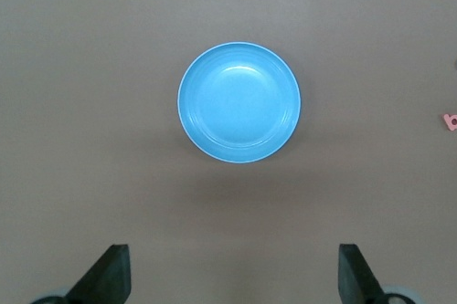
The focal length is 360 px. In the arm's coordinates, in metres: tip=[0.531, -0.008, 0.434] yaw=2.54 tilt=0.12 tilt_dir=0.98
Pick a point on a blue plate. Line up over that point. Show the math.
Blue plate: at (239, 91)
Going straight down, the gripper lands at: (251, 101)
Error right in the image ≈ -0.018 m
Error up in the image ≈ 0.017 m
Image right, in the arm's axes = (cos(yaw), sin(yaw)) = (cos(2.54), sin(2.54)) = (-0.824, 0.566)
Image up, in the arm's axes = (-sin(yaw), cos(yaw)) = (-0.566, -0.824)
Move = error right * image right + error up * image up = -0.018 * (-0.824, 0.566) + 0.017 * (-0.566, -0.824) = (0.005, -0.024) m
Goal = tip + move = (0.531, -0.008) + (0.005, -0.024) = (0.536, -0.032) m
Distance to move = sqrt(0.005^2 + (-0.024)^2) = 0.025 m
Already lined up (within 0.02 m)? 0.025 >= 0.02, so no
